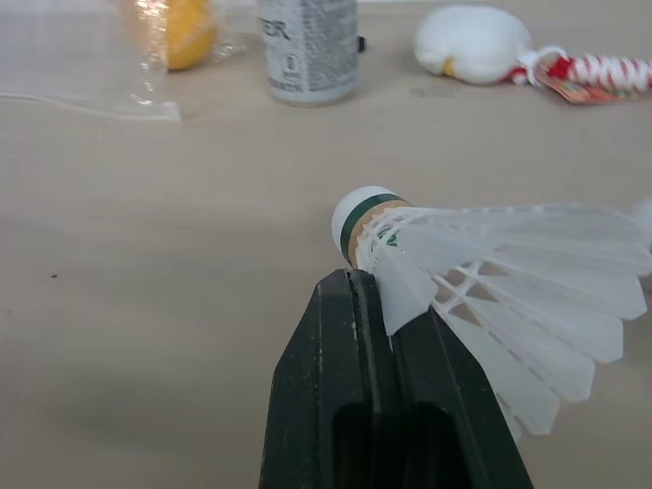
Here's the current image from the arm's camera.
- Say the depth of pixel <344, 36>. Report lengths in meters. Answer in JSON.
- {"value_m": 0.231}
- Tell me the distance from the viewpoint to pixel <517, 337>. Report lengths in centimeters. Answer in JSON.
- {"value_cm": 10.6}
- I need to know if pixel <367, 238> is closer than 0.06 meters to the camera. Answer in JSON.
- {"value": false}
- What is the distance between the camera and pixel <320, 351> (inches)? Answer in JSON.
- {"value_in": 2.5}
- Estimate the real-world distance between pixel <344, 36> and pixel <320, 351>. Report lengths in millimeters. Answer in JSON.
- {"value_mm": 217}
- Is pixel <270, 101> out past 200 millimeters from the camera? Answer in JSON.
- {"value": true}
